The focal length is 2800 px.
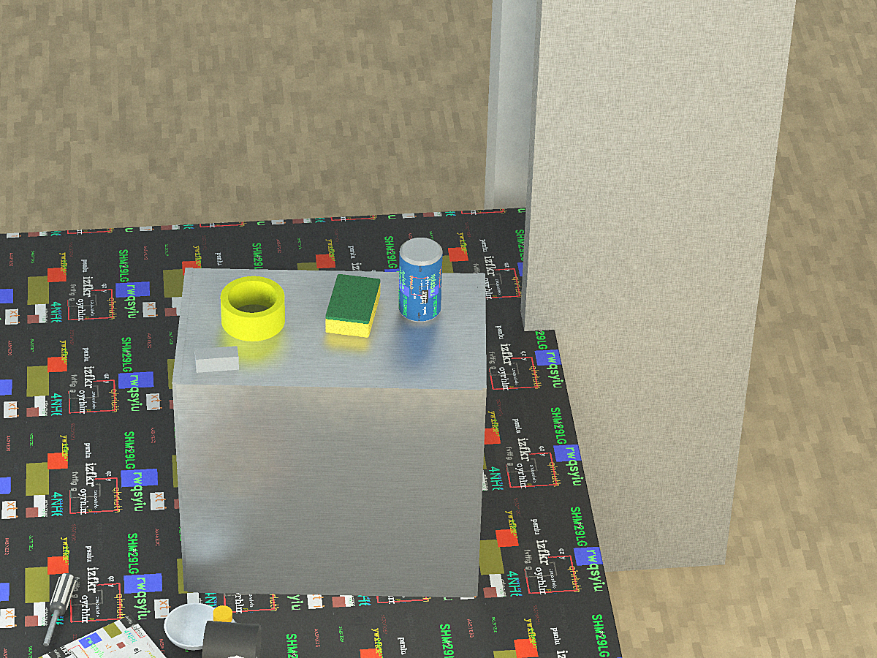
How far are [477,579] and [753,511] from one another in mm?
1234

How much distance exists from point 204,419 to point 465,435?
400 millimetres

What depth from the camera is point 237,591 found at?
4.522 m

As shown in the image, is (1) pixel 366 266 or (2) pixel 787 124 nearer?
(1) pixel 366 266

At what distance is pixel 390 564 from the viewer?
176.30 inches

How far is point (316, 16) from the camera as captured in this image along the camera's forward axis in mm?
6868

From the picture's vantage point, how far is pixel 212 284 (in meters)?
4.401

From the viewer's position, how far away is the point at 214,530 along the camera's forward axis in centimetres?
443.0

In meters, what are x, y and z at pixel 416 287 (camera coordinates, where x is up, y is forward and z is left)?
(0.063, 4.294, 0.034)

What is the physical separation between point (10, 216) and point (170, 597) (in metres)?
1.944

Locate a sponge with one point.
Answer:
(352, 305)

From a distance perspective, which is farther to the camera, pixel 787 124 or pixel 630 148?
pixel 787 124

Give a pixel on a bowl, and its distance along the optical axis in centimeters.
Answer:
[188, 625], 446.4 centimeters

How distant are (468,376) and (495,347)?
74.0cm

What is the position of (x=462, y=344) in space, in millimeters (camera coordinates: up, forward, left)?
(-24, 4306, -38)

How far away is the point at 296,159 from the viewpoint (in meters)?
6.435

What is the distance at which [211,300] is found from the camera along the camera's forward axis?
4.372m

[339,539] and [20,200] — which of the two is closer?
[339,539]

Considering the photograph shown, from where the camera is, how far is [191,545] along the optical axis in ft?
14.605
